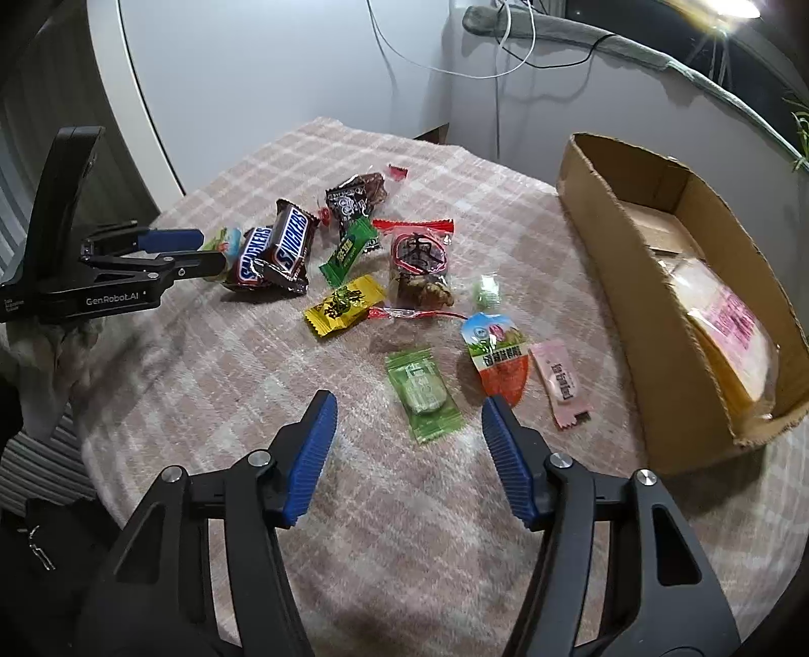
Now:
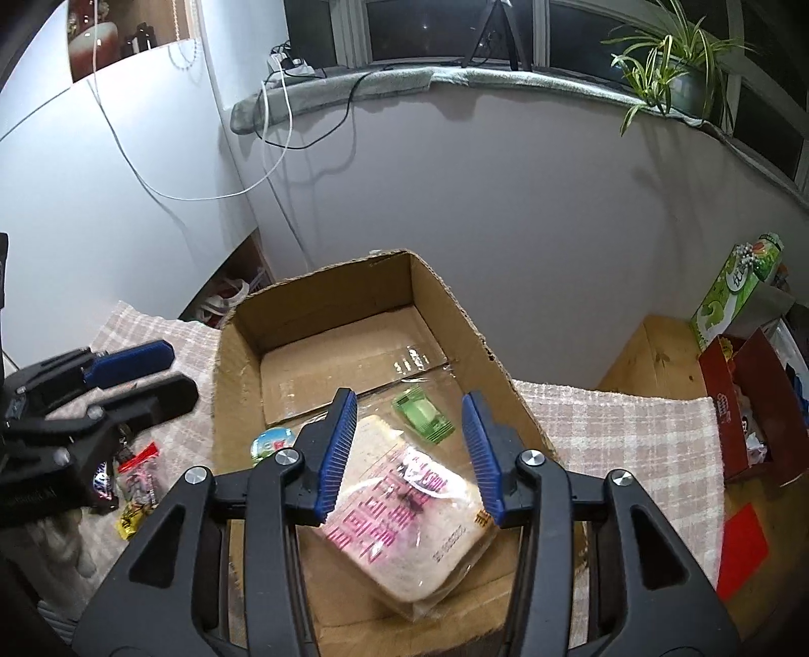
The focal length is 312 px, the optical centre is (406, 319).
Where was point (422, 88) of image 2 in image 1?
[658, 67]
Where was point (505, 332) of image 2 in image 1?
hidden
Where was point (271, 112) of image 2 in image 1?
[512, 26]
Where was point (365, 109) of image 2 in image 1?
[604, 61]
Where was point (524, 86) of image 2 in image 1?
[731, 104]
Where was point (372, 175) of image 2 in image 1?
[593, 116]
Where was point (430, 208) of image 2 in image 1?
hidden
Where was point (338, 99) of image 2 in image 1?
[582, 42]
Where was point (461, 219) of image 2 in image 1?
hidden
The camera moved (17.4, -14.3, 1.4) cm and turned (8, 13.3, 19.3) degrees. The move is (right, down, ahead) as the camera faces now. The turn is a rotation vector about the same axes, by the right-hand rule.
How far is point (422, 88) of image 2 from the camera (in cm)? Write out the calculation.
Same point in image 1: (658, 67)
Lens distortion: too large to triangulate
Estimated depth: about 38.4 cm
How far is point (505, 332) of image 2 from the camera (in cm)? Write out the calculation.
Same point in image 1: hidden, so can't triangulate
Estimated depth: about 73.1 cm
